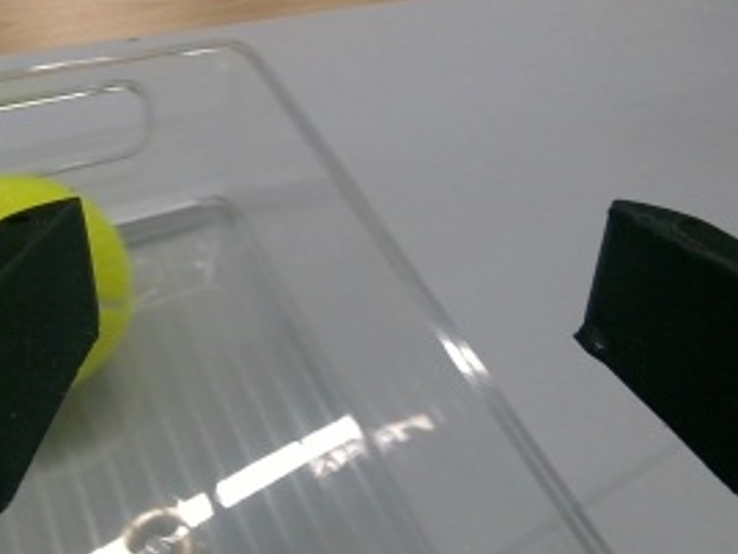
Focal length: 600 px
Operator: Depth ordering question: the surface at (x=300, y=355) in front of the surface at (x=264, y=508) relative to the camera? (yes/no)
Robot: No.
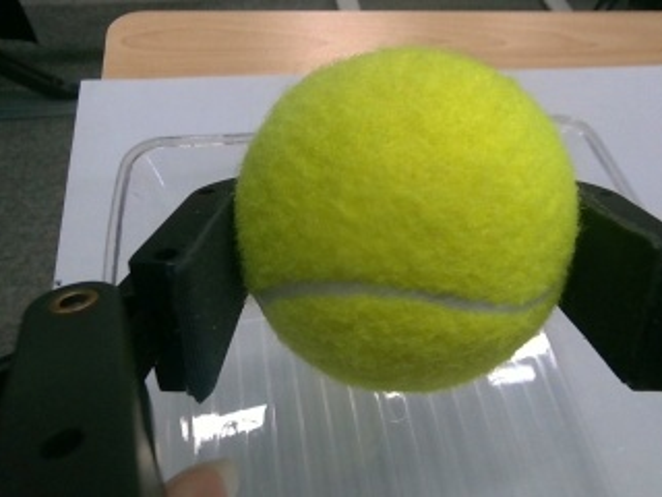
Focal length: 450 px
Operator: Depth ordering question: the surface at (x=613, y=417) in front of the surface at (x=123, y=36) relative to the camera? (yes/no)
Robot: Yes.
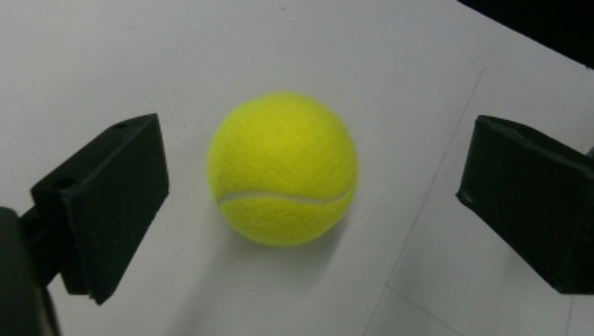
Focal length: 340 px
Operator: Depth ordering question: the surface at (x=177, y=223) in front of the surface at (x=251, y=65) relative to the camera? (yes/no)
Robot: Yes.
